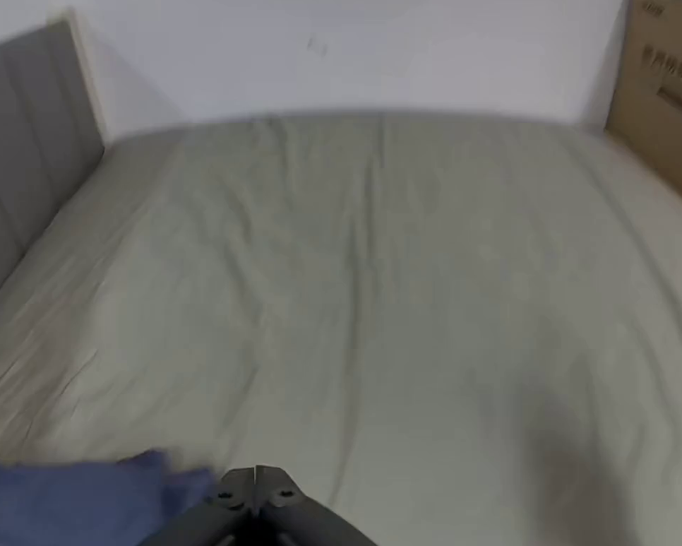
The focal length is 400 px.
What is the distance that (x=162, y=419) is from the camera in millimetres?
346

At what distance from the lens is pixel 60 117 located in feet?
2.17

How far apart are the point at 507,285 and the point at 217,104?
818mm

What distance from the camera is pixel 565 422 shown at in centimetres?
37.1

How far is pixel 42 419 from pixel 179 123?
85.6cm

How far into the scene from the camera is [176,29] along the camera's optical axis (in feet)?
2.64

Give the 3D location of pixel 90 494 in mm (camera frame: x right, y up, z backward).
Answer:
(-209, -194, -263)

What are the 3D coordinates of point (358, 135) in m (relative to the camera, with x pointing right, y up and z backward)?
(0.047, 0.311, -0.886)

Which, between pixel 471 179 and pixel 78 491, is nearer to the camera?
pixel 78 491

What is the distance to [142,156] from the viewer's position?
2.697 feet

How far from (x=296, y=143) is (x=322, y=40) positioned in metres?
0.29

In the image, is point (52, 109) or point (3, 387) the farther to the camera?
point (52, 109)

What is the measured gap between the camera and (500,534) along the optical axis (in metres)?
0.28

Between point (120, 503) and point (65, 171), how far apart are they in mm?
714

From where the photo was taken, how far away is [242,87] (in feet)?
3.06

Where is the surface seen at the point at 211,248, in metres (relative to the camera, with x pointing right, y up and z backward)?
(-0.183, 0.036, -0.551)

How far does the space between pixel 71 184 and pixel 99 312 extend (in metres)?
0.45

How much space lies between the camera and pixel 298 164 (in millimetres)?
760

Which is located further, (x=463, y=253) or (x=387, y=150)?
(x=387, y=150)

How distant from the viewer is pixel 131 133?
0.95 meters

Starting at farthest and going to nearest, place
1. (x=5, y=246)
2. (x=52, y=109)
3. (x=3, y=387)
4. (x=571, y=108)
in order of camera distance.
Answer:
(x=571, y=108), (x=52, y=109), (x=5, y=246), (x=3, y=387)

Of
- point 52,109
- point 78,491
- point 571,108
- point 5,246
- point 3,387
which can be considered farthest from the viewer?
point 571,108

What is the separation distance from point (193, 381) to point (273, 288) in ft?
0.52
